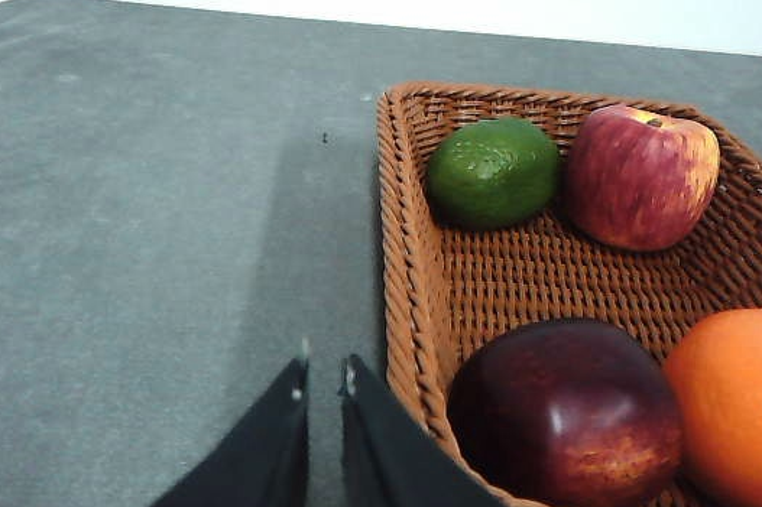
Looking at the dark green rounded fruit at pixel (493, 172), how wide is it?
Just about 6.8 cm.
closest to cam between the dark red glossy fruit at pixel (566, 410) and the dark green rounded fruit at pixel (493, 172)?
The dark red glossy fruit is closer to the camera.
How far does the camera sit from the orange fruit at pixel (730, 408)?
20.1 cm, roughly.
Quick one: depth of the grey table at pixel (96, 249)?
Its depth is about 34.4 cm.
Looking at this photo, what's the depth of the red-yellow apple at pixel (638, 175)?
Looks like 31.8 cm.
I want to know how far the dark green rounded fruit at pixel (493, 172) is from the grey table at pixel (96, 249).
I get 20.9 cm.
